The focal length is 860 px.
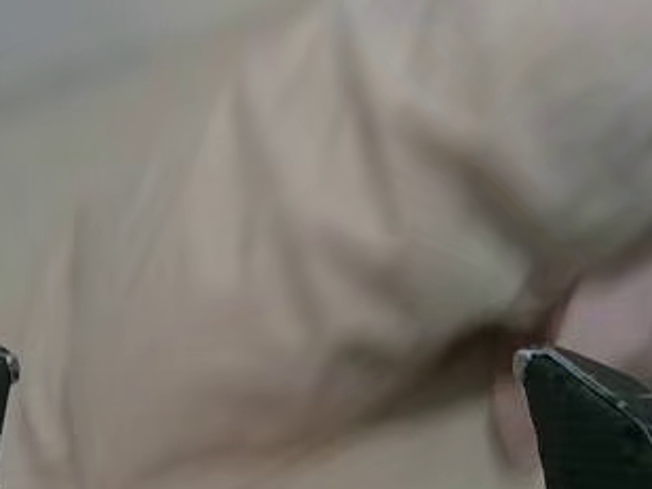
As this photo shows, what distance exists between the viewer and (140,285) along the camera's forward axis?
57.9 centimetres

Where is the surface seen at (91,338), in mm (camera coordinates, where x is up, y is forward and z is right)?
(-68, 609, -170)

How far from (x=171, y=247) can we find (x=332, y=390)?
0.465 feet

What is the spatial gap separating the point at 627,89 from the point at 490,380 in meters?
0.22

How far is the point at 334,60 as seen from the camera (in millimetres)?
587

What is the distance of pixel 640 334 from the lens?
53.0 centimetres

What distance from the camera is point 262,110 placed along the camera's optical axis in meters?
0.59

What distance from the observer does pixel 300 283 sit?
1.714 feet

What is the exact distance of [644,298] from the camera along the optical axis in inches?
20.82

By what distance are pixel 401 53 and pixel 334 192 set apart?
0.10 metres

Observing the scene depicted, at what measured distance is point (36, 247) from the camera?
823 millimetres

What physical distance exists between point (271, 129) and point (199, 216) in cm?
7.5

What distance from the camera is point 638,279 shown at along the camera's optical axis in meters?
0.53

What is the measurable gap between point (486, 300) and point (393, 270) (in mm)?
61

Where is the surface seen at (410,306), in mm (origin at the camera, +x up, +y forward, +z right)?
(-37, 520, 48)

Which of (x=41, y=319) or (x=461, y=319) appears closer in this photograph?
(x=461, y=319)

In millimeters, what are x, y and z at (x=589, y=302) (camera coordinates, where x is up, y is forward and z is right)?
(-35, 531, 153)

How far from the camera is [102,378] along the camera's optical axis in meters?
0.57

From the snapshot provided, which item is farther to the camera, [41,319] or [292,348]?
[41,319]

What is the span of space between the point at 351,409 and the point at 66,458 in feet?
0.67
